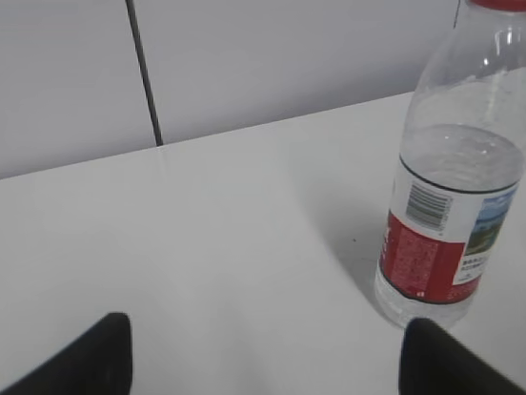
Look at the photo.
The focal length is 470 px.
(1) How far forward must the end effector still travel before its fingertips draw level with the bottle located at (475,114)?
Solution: Something like 0.120 metres.
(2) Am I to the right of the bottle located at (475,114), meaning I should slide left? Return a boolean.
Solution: false
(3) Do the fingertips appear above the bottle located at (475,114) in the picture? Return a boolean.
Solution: False.
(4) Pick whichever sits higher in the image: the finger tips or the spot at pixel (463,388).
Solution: In the image, the finger tips appear higher than the spot at pixel (463,388).
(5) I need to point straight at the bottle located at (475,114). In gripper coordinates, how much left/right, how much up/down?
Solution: Shift 0.094 metres right and 0.040 metres up.
